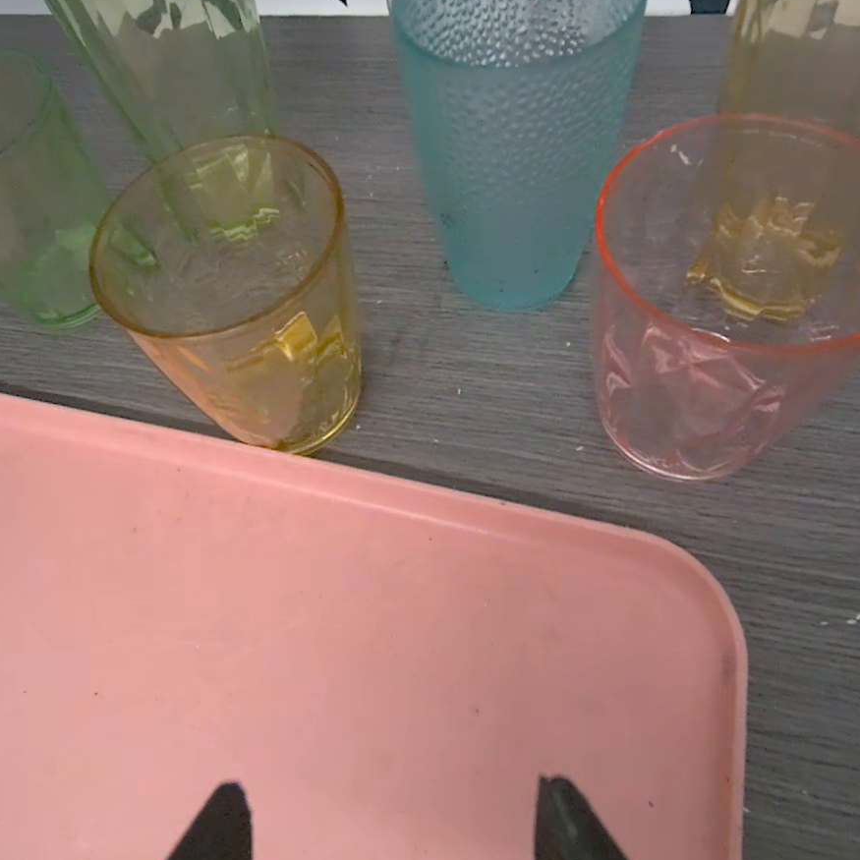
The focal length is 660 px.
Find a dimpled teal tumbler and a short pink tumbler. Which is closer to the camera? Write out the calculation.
Dimpled teal tumbler: at (518, 10), depth ≈ 23.6 cm
Short pink tumbler: at (708, 386), depth ≈ 18.0 cm
Depths: 18.0 < 23.6
Closer: short pink tumbler
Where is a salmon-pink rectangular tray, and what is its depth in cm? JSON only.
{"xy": [39, 619], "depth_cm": 25.1}
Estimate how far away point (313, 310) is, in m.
0.202
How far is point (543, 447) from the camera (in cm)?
25.7
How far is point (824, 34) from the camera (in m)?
0.176
